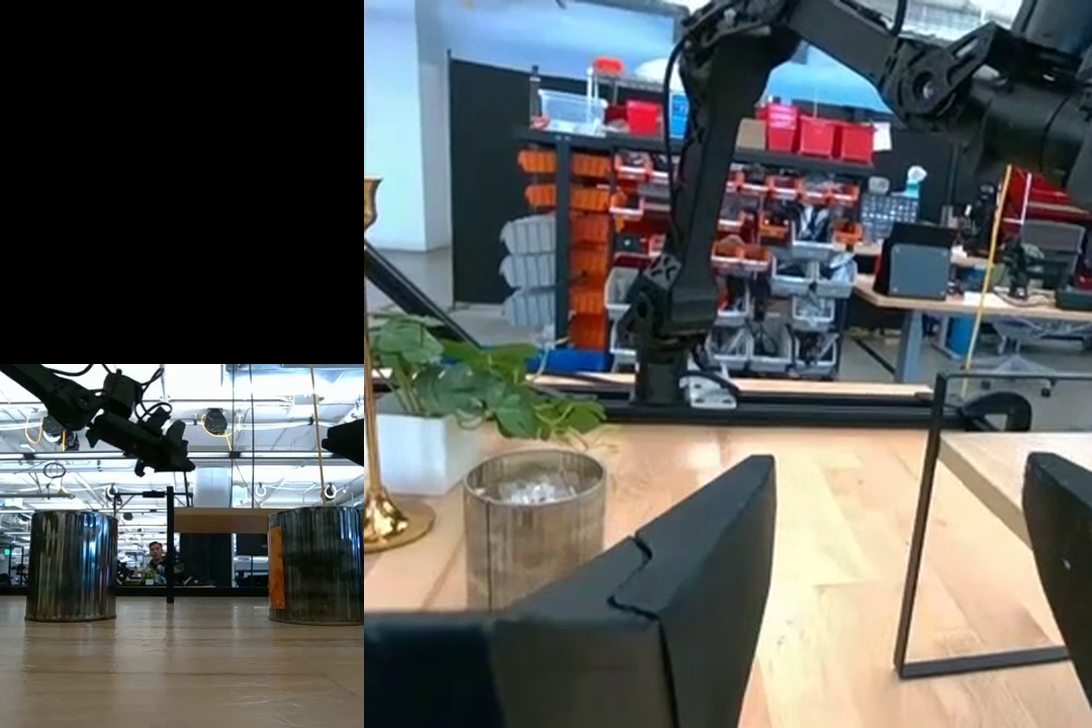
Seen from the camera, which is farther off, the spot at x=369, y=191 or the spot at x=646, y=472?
The spot at x=646, y=472 is further away.
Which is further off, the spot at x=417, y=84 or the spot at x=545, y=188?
The spot at x=417, y=84, it's more distant.
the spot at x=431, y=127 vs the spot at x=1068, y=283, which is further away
My answer is the spot at x=431, y=127.
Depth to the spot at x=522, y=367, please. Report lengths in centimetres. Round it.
Somewhere near 58cm.
